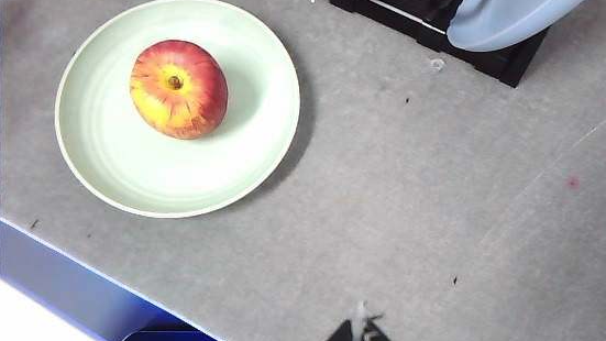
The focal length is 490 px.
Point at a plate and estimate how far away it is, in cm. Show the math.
Position in the image: (230, 129)
Edge pixels: (55, 107), (299, 107)
Size in pixels = 299 − 55 = 244 px
True size ≈ 19.6 cm
Depth = focal length × true size ÷ size in pixels = 490 × 19.6 ÷ 244 = 39.4 cm
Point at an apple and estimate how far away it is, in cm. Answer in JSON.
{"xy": [178, 88], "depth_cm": 37.1}
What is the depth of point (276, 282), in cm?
40.1
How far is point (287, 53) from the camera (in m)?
0.450
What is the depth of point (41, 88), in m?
0.434
